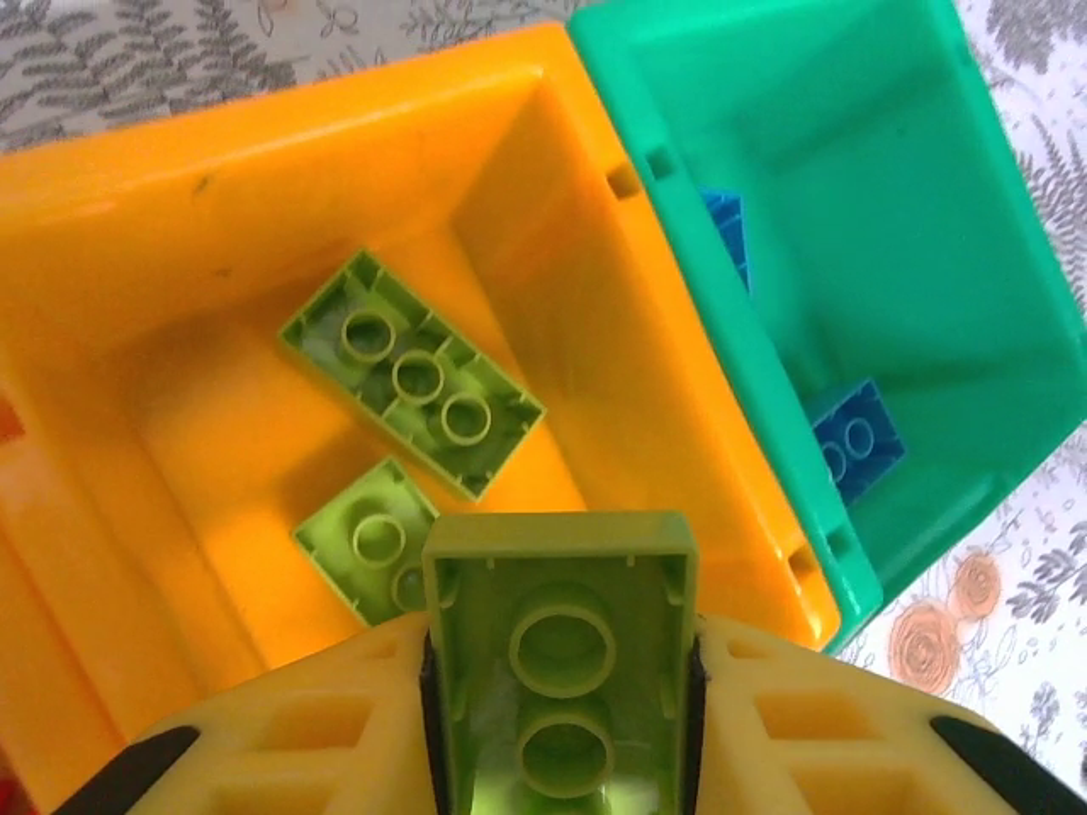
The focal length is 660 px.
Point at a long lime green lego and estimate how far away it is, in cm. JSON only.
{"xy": [564, 612], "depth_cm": 7.5}
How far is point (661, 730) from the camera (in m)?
0.08
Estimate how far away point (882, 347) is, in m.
0.23
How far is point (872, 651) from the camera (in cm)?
24.8
